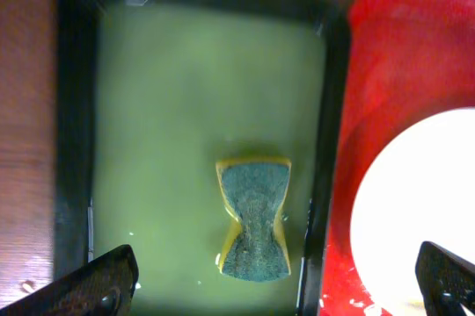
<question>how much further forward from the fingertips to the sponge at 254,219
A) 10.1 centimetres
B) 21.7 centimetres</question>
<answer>A</answer>
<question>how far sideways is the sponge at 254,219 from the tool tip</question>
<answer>1.8 centimetres to the left.</answer>
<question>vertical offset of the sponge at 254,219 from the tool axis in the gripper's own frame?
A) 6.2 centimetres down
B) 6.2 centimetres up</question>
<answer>A</answer>
